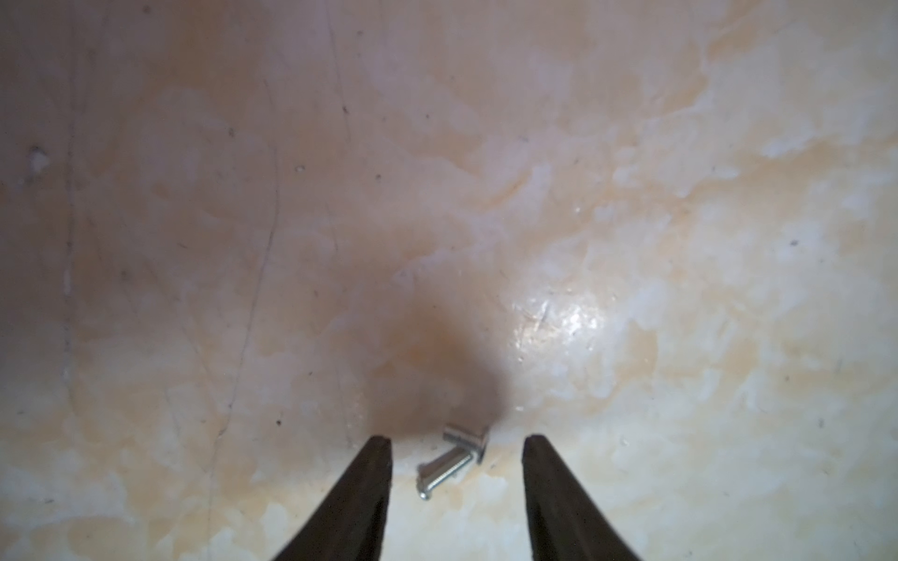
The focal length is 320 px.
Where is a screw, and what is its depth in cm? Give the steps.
Position in the image: (435, 472)
Edges: (416, 489), (462, 447)
Apparent size = sqrt((462 - 416)^2 + (489 - 447)^2) = 62 px
Physical size: about 2.2 cm
Depth = focal length * physical size / apparent size = 320 * 2.2 / 62 = 11.4 cm
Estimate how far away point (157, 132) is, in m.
0.089
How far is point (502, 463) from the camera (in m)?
0.116
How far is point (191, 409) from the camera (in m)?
0.106
